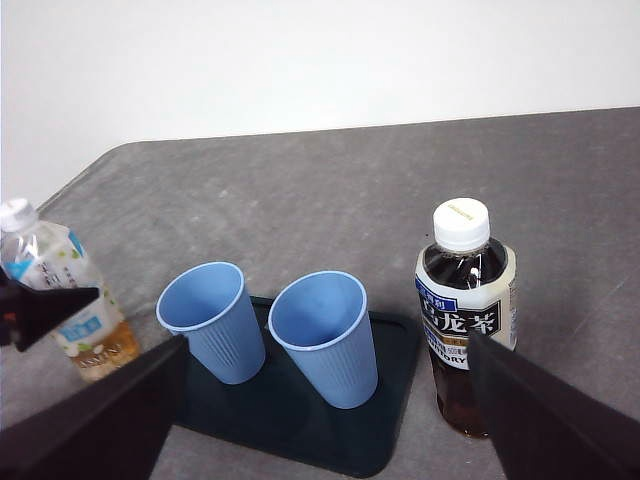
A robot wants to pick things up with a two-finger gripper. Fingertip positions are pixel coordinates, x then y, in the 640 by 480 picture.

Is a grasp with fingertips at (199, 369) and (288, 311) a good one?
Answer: No

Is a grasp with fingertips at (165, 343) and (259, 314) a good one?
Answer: Yes

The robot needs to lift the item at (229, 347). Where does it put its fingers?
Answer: [[168, 339], [253, 286]]

